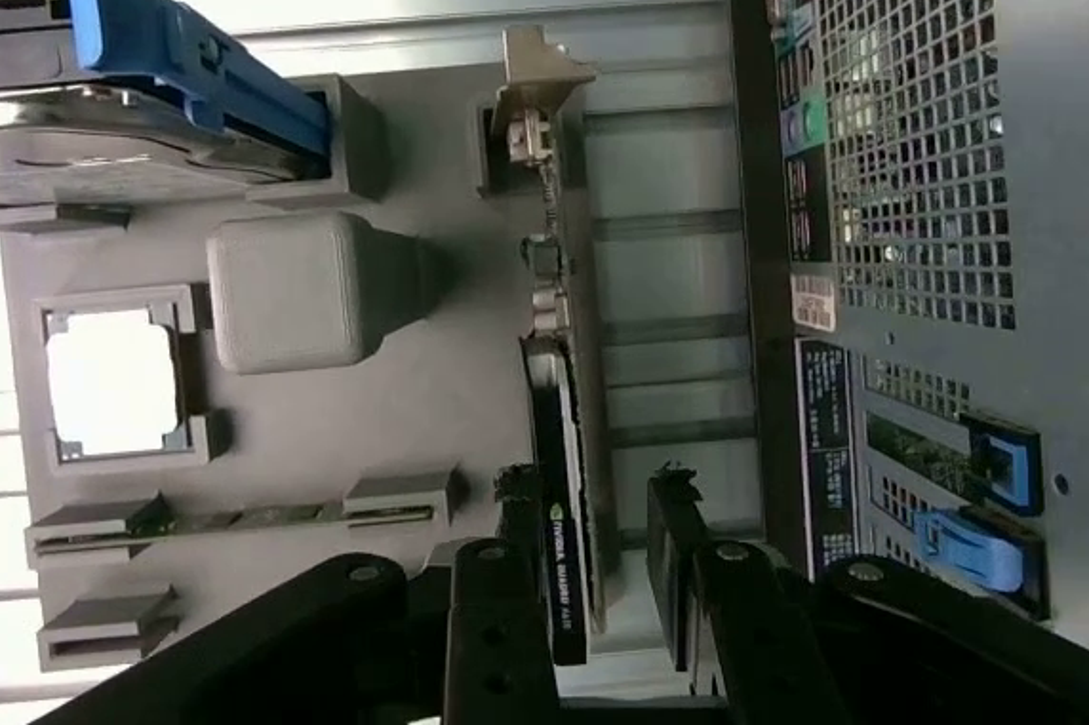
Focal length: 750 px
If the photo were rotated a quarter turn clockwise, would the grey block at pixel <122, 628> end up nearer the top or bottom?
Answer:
top
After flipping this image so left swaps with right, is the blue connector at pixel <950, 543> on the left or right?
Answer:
left
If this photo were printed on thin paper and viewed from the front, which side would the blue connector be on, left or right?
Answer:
right
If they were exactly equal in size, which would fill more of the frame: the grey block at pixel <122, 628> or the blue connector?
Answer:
the blue connector
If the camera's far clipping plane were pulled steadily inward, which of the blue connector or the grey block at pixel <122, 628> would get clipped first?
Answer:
the grey block
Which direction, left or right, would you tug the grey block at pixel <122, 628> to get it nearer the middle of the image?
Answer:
right
